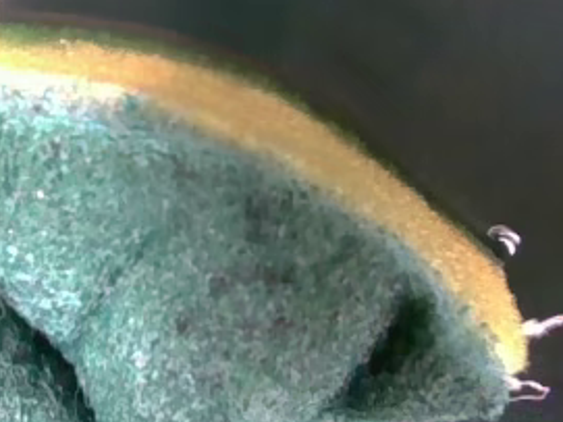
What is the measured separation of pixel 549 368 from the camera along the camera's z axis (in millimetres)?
112

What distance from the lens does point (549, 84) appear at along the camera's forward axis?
3.70 inches

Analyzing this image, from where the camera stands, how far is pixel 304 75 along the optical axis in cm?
8.8

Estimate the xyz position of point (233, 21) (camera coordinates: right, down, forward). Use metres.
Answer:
(-0.006, -0.023, 0.084)

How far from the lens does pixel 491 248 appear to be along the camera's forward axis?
0.10 meters

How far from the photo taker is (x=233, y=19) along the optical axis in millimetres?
84

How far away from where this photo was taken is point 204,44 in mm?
84

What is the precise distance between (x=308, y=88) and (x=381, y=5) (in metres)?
0.01

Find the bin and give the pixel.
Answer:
(518,21)

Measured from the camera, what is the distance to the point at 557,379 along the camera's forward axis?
11.3cm

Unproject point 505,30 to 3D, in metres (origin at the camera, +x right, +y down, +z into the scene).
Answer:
(0.027, -0.022, 0.090)

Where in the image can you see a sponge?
[165, 250]

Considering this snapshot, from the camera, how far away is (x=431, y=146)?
0.311 ft
